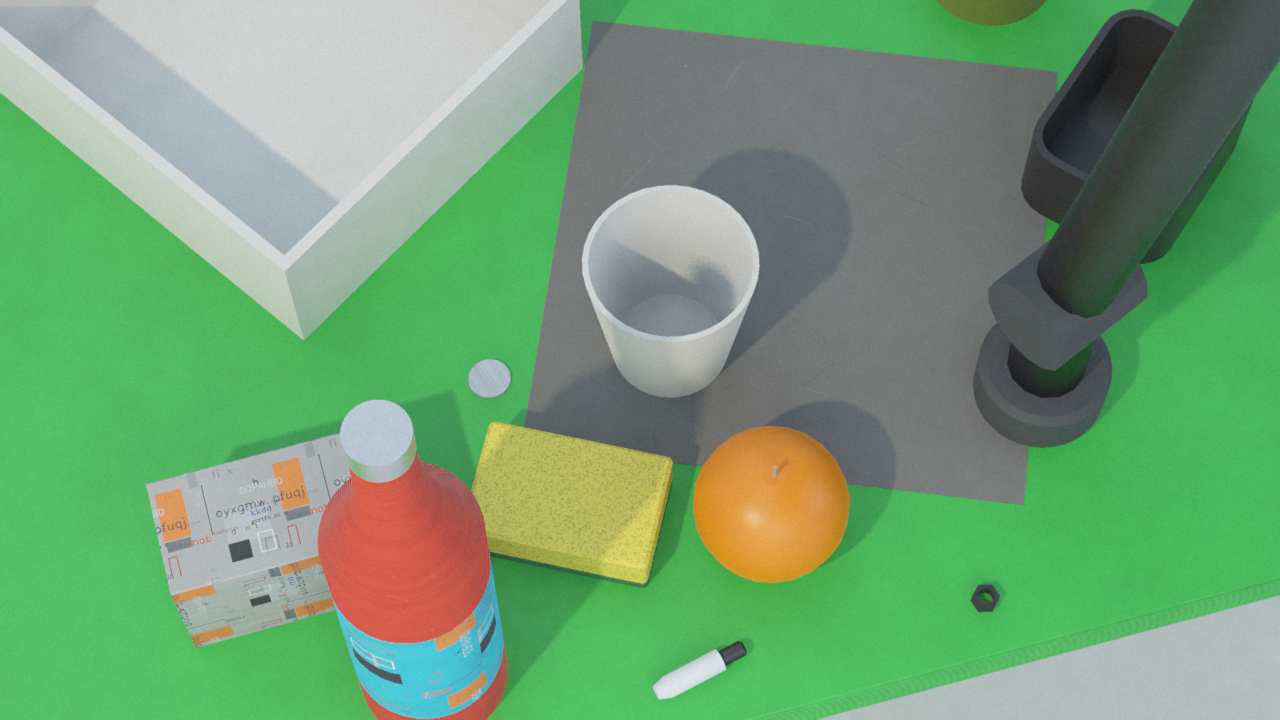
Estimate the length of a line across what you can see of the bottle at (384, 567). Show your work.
Actual size ≈ 7.3 cm
Edge pixels: (325, 577), (488, 550)
Apparent size = √((488 - 325)² + (577 - 550)²) = 165 px
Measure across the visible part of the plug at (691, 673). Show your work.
Actual size ≈ 5.2 cm
Edge pixels: (655, 693), (744, 646)
Apparent size = √((744 - 655)² + (693 - 646)²) = 101 px
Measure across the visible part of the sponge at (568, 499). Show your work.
Actual size ≈ 6.9 cm
Edge pixels: (554, 569), (581, 439)
Apparent size = √((581 - 554)² + (569 - 439)²) = 133 px
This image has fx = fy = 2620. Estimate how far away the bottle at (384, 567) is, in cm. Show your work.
Distance from the camera = focal length · actual size / apparent size = 2620 · 7.3 / 165 = 115.9 cm
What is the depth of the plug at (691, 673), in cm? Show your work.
Distance from the camera = focal length · actual size / apparent size = 2620 · 5.2 / 101 = 134.9 cm
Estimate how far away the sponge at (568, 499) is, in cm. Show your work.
Distance from the camera = focal length · actual size / apparent size = 2620 · 6.9 / 133 = 135.9 cm
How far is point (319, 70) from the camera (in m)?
1.502
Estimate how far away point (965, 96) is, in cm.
149.4
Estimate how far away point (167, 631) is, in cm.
135.8
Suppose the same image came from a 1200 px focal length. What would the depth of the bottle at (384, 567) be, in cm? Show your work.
Distance from the camera = focal length · actual size / apparent size = 1200 · 7.3 / 165 = 53.1 cm
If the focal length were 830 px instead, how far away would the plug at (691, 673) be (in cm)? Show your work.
Distance from the camera = focal length · actual size / apparent size = 830 · 5.2 / 101 = 42.7 cm
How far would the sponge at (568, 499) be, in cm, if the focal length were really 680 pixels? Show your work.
Distance from the camera = focal length · actual size / apparent size = 680 · 6.9 / 133 = 35.3 cm
